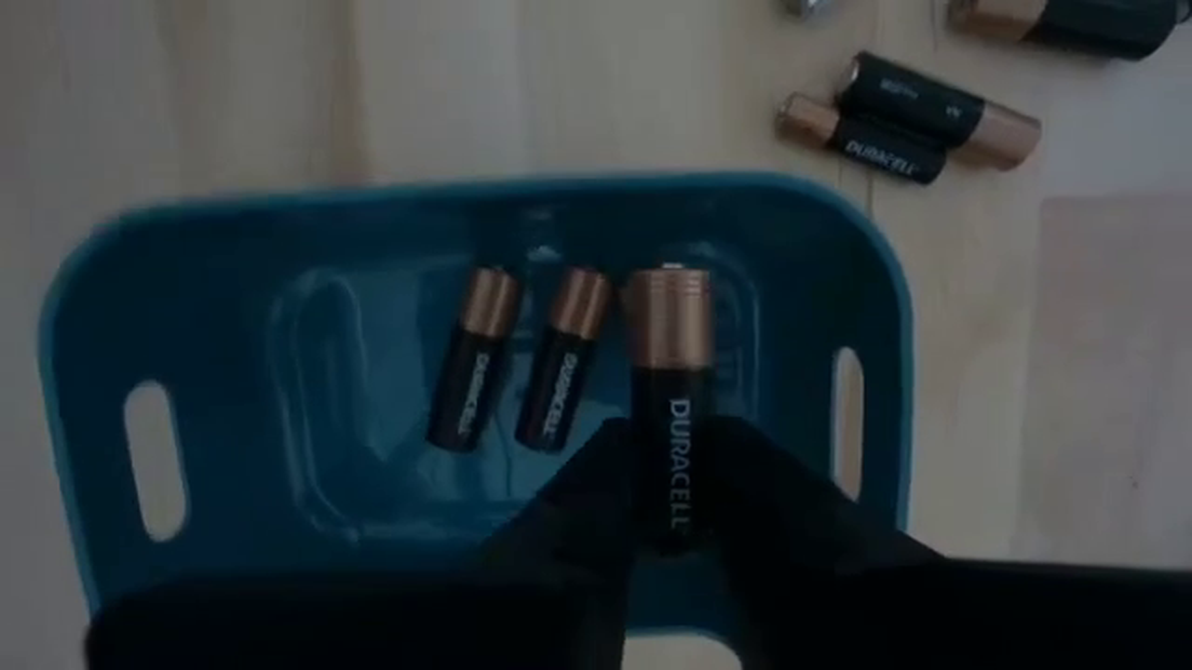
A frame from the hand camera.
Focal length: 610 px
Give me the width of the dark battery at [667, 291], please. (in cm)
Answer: 1.3cm.
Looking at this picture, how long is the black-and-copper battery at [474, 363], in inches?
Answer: 1.8in.
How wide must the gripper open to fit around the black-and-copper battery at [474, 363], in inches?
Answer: 0.5in.
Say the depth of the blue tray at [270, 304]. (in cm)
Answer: 15.7cm.
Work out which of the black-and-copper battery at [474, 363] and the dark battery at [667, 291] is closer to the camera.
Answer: The dark battery.
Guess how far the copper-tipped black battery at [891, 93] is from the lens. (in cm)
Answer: 14.8cm.
